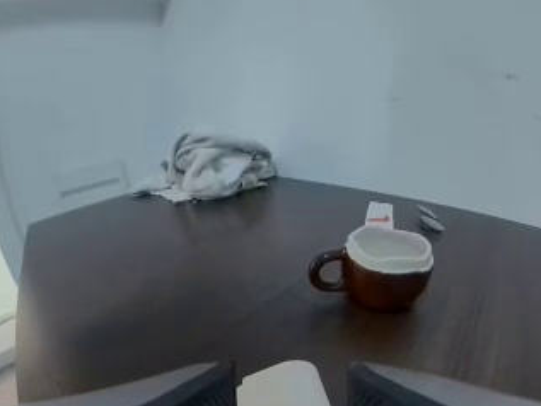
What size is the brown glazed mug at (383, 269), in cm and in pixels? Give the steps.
Real size ≈ 12.4 cm
Opposite edges: (316, 257), (429, 278)
Apparent size = sqrt((429 - 316)^2 + (278 - 257)^2) = 115 px
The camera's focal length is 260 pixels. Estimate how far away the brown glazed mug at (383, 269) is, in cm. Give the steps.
Distance = focal length * real size / apparent size = 260 * 12.4 / 115 = 28.0 cm
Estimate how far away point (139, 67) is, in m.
1.30
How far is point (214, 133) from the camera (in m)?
0.69
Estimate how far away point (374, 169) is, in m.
0.75
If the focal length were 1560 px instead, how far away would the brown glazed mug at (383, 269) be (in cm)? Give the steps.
Distance = focal length * real size / apparent size = 1560 * 12.4 / 115 = 168.2 cm
